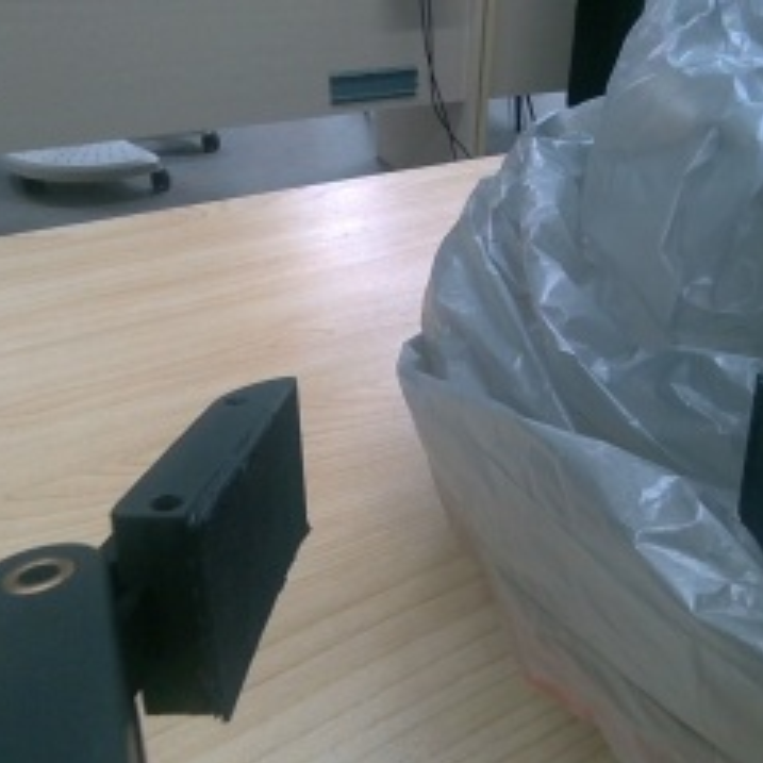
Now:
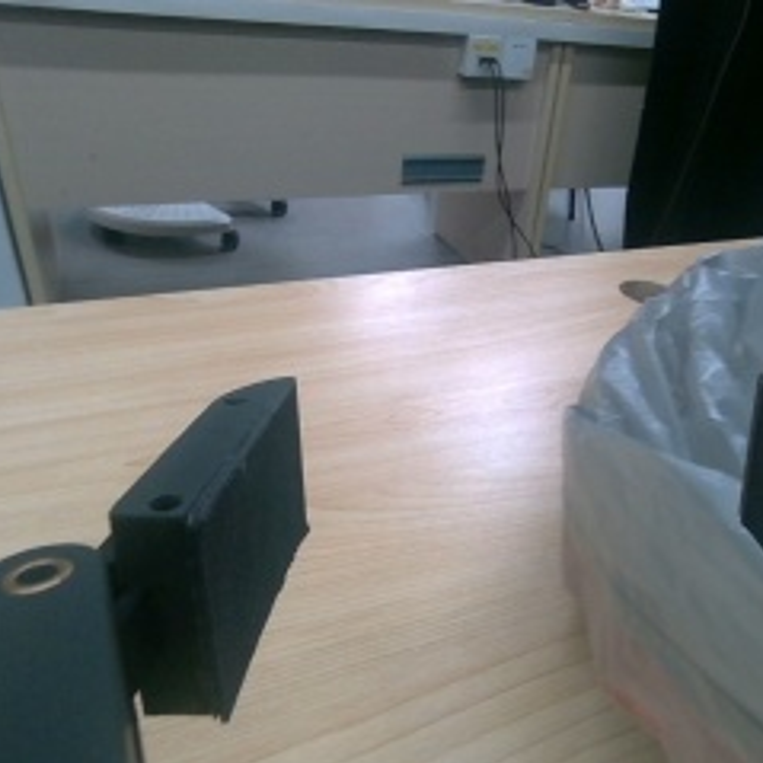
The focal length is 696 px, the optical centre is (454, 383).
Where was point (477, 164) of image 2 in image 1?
[409, 77]
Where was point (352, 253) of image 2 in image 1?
[291, 184]
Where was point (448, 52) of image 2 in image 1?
out of view
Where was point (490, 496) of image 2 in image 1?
[381, 415]
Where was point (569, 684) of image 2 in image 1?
[455, 606]
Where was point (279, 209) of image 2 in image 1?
[211, 144]
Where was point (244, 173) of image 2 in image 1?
[159, 104]
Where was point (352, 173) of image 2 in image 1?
[277, 96]
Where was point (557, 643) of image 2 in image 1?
[444, 564]
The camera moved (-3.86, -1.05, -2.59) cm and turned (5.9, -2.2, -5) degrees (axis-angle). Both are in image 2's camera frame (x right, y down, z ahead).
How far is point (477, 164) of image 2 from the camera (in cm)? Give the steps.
In image 1: (409, 77)
Lens distortion: small
With the camera's turn undone = (409, 77) rotated by (-5.9, 2.2, 5) degrees = (460, 158)
Shift in x = 460 - 477 = -17 px
Pixels from centre = 460 - 454 = 6 px
Depth = (focal length * move right - pixels from centre * move ahead) / shift = (696 * (-3.86) - 6 * (-2.59)) / (-17) = (-2686.56 - (-15.54)) / (-17) = -2671.02 / (-17) = 157.1 cm
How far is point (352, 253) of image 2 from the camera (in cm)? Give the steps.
In image 1: (291, 184)
Lens distortion: small
With the camera's turn undone = (291, 184) rotated by (-5.9, 2.2, 5) degrees = (337, 249)
Shift in x = 337 - 352 = -15 px
Pixels from centre = 337 - 454 = -117 px
Depth = (focal length * move right - pixels from centre * move ahead) / shift = (696 * (-3.86) - (-117) * (-2.59)) / (-15) = (-2686.56 - 303.03) / (-15) = -2989.59 / (-15) = 199.3 cm
